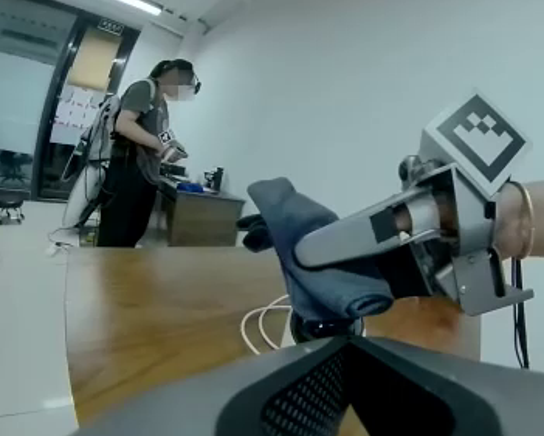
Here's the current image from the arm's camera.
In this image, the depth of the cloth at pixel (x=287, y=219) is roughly 7.1 inches.
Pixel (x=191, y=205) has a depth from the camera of 57.6 inches.
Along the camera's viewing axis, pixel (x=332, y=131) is 47.6 inches out.
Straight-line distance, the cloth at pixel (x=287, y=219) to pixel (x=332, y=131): 46.3 inches.
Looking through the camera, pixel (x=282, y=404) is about 2.5 inches away.
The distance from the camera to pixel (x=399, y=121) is 36.6 inches.
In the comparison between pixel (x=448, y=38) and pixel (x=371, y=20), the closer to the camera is pixel (x=448, y=38).
